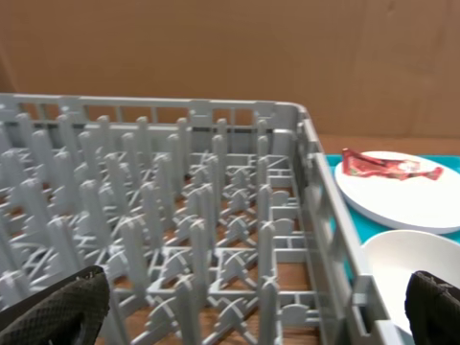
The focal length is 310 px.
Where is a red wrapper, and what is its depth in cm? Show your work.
Location: (363, 166)
Endpoints: (343, 161), (437, 178)
Apparent span = √((437 - 343)² + (178 - 161)²) = 96 px
Physical span ≈ 13.5 cm
Distance from the camera = focal length × physical span / apparent span = 310 × 13.5 / 96 = 43.6 cm
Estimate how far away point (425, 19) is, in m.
0.517
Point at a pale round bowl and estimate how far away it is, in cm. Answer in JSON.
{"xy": [403, 252], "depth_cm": 30.0}
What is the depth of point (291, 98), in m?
0.586
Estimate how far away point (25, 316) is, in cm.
6.3
